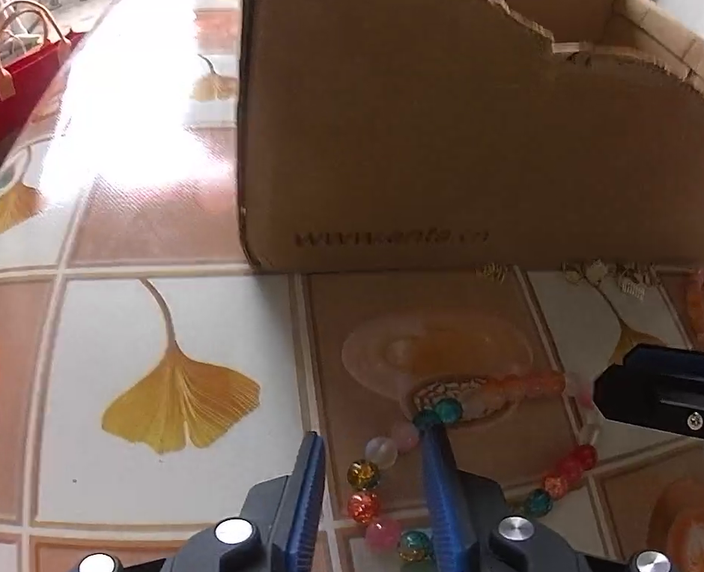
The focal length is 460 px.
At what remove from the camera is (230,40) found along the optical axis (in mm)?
301

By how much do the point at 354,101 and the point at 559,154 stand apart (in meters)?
0.07

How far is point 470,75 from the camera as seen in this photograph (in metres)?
0.12

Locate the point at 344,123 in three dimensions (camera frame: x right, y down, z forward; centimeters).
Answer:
(-0.2, -4.6, 12.4)

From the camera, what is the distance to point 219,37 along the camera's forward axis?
0.996 feet

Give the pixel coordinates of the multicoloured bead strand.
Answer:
(360,507)

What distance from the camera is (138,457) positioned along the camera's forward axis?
0.410ft

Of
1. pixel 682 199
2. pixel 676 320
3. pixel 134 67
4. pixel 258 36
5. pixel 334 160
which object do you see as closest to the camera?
pixel 258 36

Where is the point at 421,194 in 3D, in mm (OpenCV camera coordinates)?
(23, -31, 153)

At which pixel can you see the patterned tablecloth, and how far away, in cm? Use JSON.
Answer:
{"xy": [166, 316], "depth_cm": 15.7}

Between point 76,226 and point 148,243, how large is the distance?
39 mm

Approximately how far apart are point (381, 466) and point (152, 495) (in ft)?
0.24

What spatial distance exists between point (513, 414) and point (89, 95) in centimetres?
29.1

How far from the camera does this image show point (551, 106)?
0.412 ft

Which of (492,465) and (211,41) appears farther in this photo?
(211,41)

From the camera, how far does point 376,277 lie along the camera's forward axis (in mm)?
183

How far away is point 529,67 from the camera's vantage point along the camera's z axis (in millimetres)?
113

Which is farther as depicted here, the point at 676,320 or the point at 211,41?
the point at 211,41

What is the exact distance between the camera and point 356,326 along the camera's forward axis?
16.8cm
